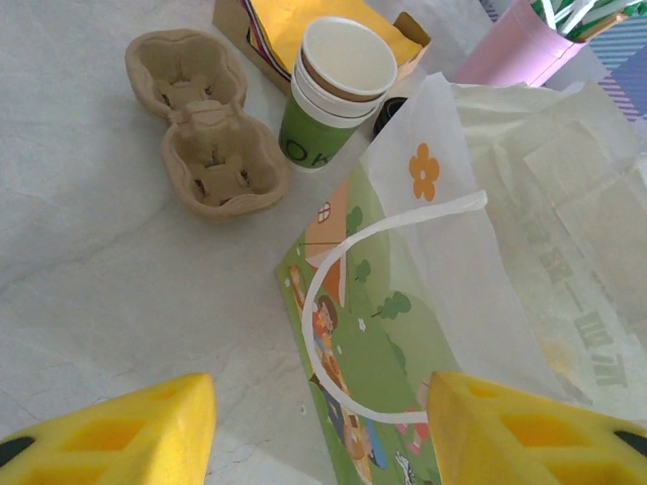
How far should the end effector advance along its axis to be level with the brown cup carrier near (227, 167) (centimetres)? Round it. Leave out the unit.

33

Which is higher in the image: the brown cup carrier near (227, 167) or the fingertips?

the brown cup carrier near (227, 167)

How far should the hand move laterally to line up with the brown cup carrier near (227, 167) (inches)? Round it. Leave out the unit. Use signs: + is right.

-4

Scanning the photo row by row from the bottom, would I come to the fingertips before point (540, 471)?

no

